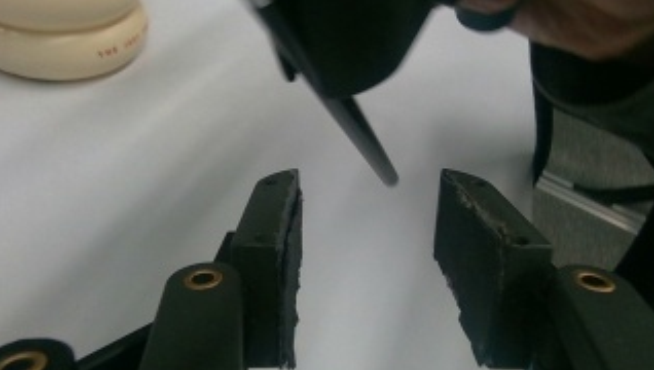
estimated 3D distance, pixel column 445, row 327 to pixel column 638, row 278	340 mm.
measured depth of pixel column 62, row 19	228 mm.
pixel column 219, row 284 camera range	70 mm.
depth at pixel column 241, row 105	286 mm.
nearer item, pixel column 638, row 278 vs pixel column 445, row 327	Pixel column 445, row 327.
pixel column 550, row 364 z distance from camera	72 mm.
